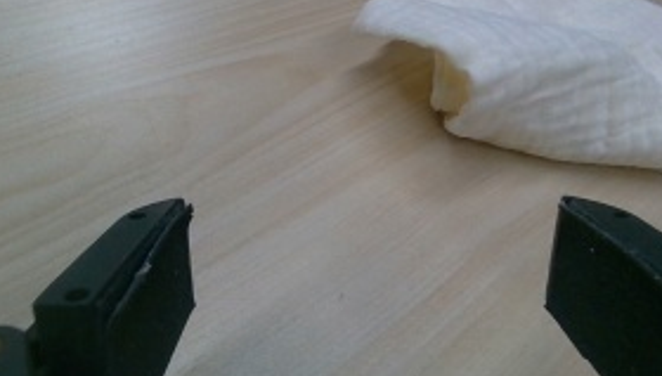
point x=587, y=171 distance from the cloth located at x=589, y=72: 4.0 centimeters.
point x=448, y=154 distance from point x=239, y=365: 10.9 centimeters.
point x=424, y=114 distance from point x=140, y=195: 11.2 centimeters.
